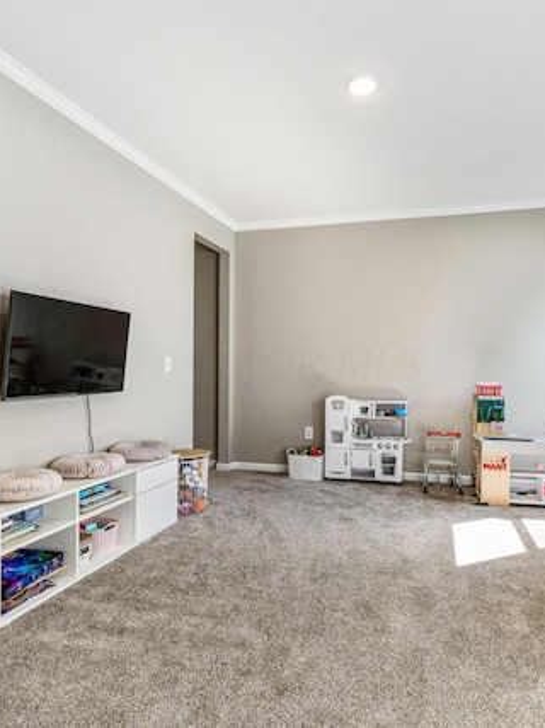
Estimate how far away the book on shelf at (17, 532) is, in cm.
209.3
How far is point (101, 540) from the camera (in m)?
2.664
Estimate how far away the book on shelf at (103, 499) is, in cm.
260.4
